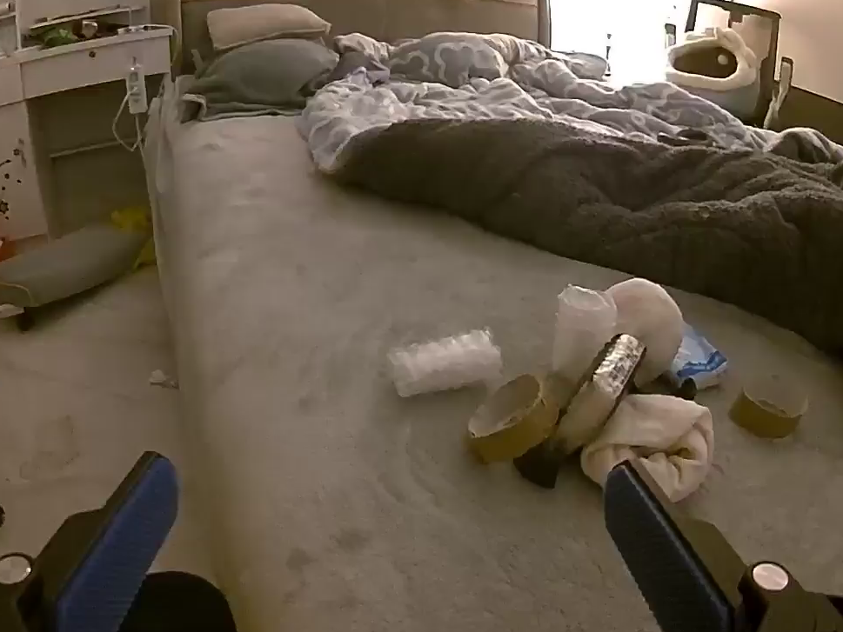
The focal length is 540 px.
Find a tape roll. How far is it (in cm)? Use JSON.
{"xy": [514, 417], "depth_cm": 26.6}
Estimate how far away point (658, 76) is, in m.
1.877
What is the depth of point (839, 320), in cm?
32.0
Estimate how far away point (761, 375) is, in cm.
32.3
